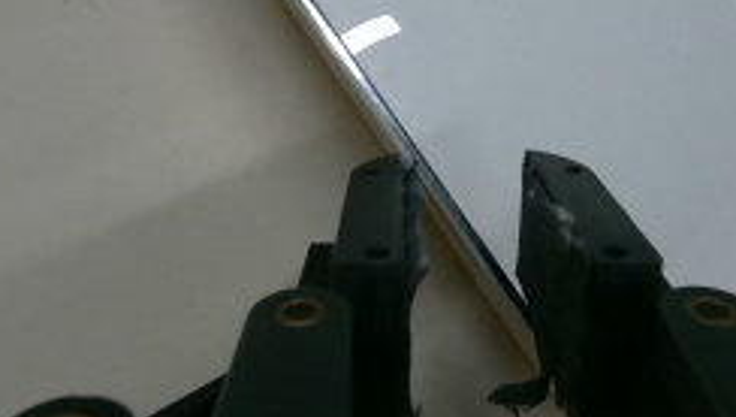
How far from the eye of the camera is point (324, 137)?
125mm

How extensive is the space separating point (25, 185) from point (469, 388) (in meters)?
0.082

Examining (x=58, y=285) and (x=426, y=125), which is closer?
(x=58, y=285)

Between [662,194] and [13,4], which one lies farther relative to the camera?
[662,194]

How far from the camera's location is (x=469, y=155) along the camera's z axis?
0.440ft

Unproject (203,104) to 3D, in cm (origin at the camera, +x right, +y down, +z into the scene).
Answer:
(-2.9, -1.9, 11.8)

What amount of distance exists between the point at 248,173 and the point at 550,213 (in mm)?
56

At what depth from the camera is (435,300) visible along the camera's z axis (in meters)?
0.124

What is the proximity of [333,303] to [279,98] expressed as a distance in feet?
0.211

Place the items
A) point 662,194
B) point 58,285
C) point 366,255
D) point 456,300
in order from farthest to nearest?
point 662,194 → point 456,300 → point 58,285 → point 366,255

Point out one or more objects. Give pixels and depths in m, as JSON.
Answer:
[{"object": "white square plate", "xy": [559, 13], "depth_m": 0.154}]

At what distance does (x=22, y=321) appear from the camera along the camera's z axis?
10.0cm

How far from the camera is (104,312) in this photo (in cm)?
10.4

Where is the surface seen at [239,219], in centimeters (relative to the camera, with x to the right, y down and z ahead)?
(-2.2, 0.2, 11.5)

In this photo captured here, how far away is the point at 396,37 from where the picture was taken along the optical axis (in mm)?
136

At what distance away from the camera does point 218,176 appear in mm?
116

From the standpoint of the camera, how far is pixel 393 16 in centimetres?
13.7

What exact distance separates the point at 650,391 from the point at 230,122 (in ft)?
0.269
